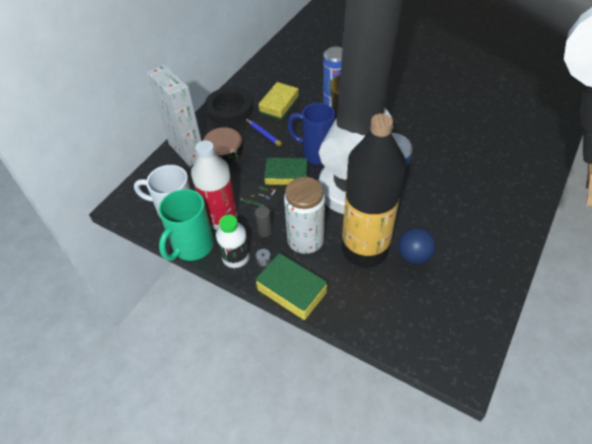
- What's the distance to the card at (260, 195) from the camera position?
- 105.0 centimetres
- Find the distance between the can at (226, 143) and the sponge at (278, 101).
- 18.3 centimetres
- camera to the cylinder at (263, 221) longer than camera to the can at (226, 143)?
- Nope
